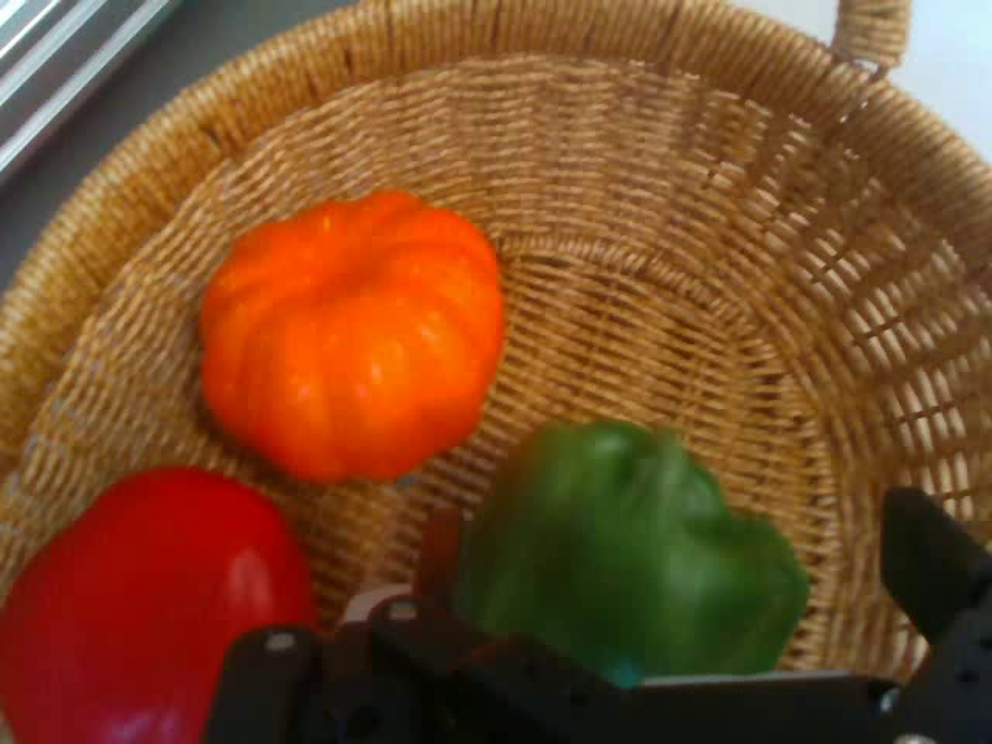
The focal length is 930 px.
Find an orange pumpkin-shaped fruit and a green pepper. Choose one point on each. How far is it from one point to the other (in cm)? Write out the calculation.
Orange pumpkin-shaped fruit: at (354, 335), depth ≈ 21.4 cm
Green pepper: at (626, 549), depth ≈ 19.1 cm
Difference in the image plane ≈ 7.4 cm
Depth difference = 21.4 − 19.1 = 2.3 cm
Distance = √(difference in the image plane² + depth difference²) = √(7.4² + 2.3²) = 7.7 cm
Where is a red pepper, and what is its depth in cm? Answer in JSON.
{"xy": [149, 614], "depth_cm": 20.0}
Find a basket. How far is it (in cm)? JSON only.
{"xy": [730, 264], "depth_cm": 28.0}
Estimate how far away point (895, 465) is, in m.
0.256
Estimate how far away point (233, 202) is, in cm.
25.6
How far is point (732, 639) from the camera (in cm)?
18.7
